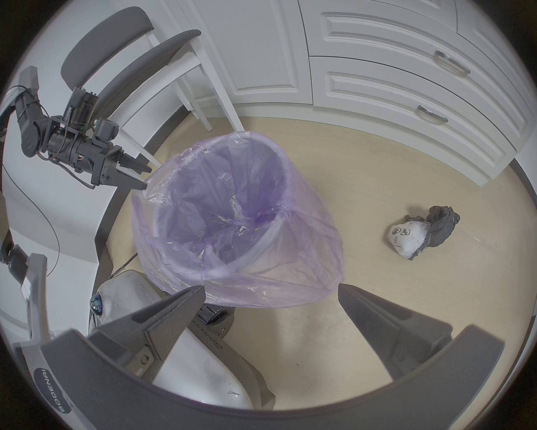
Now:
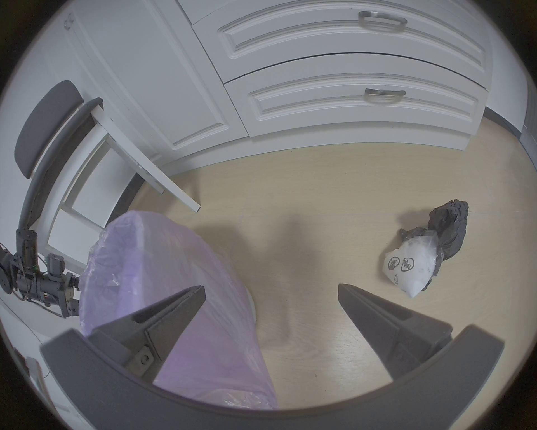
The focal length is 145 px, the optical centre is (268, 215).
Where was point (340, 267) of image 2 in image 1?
[359, 224]
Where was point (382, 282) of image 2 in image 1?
[385, 245]
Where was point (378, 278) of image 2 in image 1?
[383, 241]
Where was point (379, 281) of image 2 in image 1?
[382, 243]
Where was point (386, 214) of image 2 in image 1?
[400, 201]
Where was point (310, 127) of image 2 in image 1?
[366, 116]
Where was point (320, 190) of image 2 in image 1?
[359, 167]
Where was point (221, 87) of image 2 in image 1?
[305, 58]
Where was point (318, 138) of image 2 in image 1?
[368, 127]
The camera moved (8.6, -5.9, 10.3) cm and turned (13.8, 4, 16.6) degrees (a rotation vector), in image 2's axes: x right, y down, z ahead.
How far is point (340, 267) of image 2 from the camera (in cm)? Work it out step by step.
Match in image 1: (359, 224)
Lens distortion: too large to triangulate
Estimated depth ~ 24.9 cm
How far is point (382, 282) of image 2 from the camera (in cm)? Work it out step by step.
Match in image 1: (385, 245)
Lens distortion: too large to triangulate
Estimated depth ~ 20.6 cm
